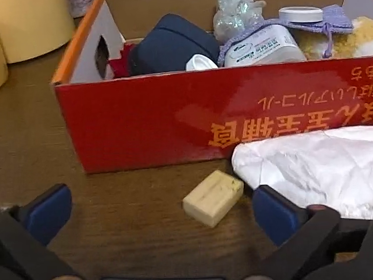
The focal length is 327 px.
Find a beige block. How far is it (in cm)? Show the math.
Location: (212, 199)
Edges: (198, 184), (229, 211)
Size in pixels = √((229 - 198)² + (211 - 184)²) = 41 px
Real size ≈ 2.4 cm
Depth = focal length × real size / size in pixels = 327 × 2.4 / 41 = 19.1 cm
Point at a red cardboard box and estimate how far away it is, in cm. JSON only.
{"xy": [251, 111], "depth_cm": 19.2}
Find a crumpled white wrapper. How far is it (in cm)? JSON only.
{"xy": [322, 168], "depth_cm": 17.0}
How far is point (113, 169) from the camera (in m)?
0.216
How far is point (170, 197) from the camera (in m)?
0.196
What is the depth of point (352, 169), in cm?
16.4
